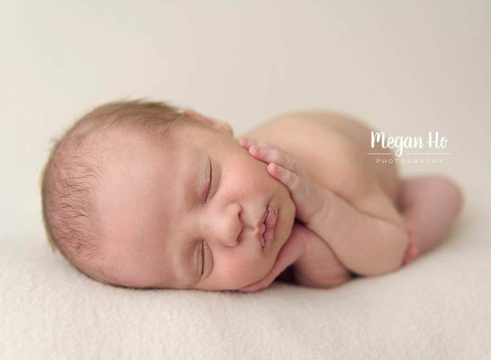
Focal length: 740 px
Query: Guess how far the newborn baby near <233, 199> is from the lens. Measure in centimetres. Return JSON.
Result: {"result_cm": 41.5}
